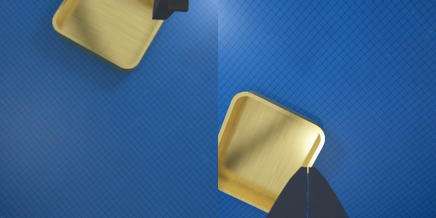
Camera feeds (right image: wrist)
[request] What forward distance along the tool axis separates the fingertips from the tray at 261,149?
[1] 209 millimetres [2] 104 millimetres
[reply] 1
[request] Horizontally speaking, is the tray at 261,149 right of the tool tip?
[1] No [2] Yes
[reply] 1
